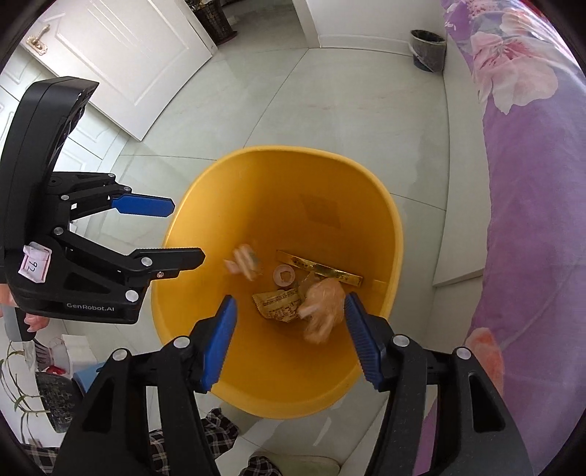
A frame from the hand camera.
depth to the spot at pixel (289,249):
0.385 m
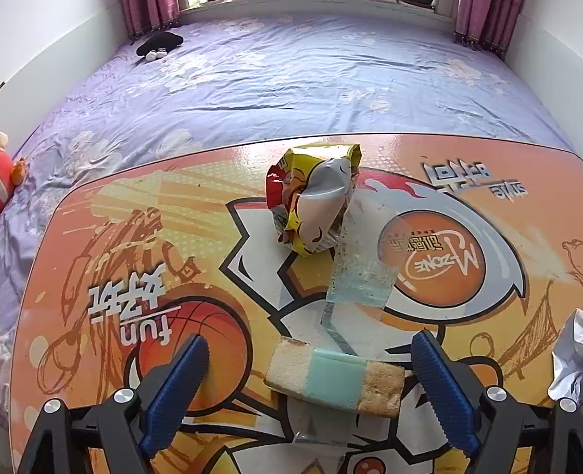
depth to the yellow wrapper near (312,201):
0.129 m
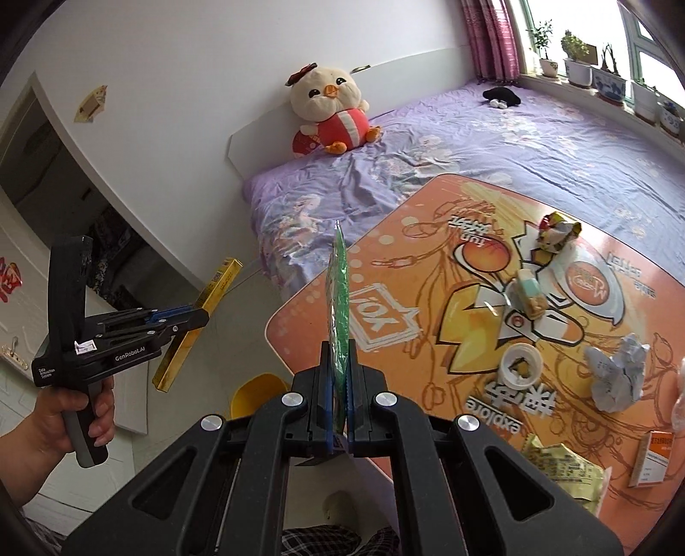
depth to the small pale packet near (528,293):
0.197 m
